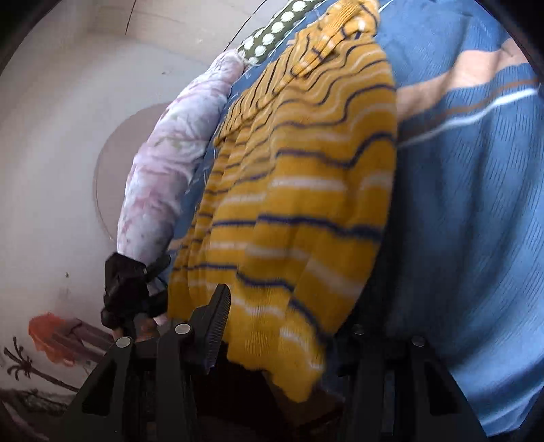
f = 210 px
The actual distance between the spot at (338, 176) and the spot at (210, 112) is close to 76.1 cm.
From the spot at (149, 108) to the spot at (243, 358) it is 199.1 cm.
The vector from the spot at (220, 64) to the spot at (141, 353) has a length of 119.6 cm.
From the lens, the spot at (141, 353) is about 6.0 cm away.
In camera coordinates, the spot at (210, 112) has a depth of 67.4 cm.
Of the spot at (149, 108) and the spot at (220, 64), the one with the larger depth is the spot at (149, 108).
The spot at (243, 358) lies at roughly 12.6 cm from the camera.
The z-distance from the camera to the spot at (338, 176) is 10.2 cm.
